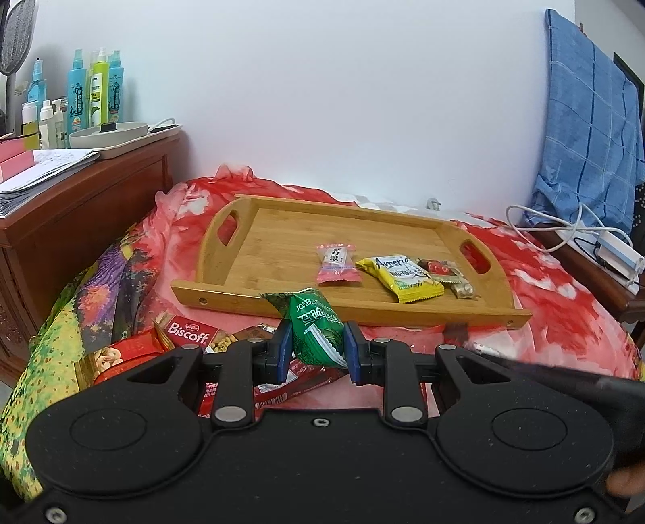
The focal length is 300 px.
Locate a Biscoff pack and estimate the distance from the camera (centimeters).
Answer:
(190,333), 23.6 centimeters

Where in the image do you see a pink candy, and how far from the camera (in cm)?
(337, 264), 31.8 cm

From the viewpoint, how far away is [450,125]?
0.648m

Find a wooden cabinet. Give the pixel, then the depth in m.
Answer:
(81, 214), 0.308 m

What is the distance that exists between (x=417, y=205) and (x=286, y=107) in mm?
409

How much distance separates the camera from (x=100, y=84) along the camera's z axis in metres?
0.427

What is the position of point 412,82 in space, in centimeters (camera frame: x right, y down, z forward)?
(21.4, -40.2, 60.0)

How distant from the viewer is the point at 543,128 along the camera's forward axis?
0.628 m

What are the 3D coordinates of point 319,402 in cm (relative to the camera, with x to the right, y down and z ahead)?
(-0.1, 11.0, 20.6)

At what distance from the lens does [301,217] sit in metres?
0.468

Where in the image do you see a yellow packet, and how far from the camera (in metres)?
(403, 276), 0.317 metres

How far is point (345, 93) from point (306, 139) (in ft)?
0.466

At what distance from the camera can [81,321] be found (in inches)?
9.05

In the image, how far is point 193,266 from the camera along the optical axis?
33.1cm

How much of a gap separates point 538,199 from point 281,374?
0.871m

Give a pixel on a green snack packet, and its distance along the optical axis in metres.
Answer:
(315, 323), 0.138 metres

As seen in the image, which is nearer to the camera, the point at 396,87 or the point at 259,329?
the point at 259,329

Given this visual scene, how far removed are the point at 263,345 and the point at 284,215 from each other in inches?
14.66

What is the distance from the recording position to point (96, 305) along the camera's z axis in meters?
0.253

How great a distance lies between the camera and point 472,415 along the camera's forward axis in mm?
55

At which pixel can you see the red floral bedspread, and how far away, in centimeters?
[564,306], 35.0 centimeters

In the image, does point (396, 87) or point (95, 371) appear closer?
point (95, 371)

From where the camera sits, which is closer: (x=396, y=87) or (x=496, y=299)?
(x=496, y=299)
